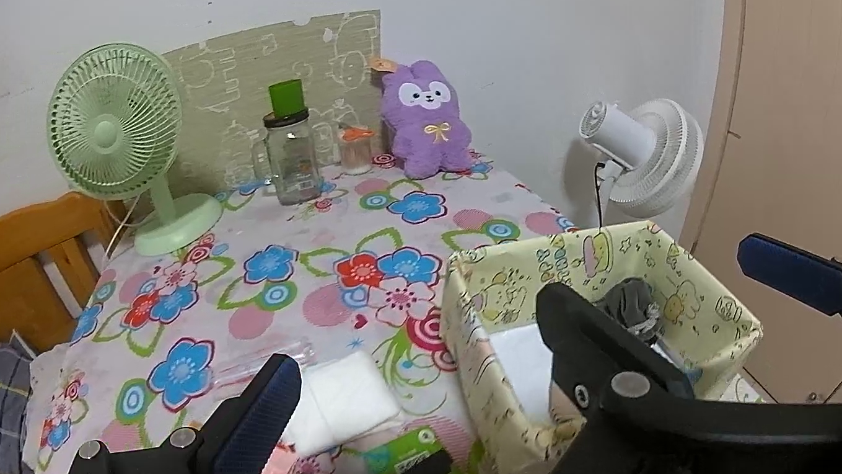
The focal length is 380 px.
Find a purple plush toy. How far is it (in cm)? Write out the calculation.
Position in the image: (420, 103)
Edges: (391, 128), (459, 109)
Size in the image = √((459 - 391)² + (128 - 109)²) = 71 px
Actual size ≈ 12.0 cm
Distance from the camera = focal length × actual size / size in the image = 380 × 12.0 / 71 = 64.2 cm
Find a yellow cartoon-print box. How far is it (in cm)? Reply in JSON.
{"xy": [492, 283], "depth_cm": 29.3}
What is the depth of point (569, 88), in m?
0.80
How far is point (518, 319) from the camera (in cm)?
32.0
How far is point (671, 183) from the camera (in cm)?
67.2
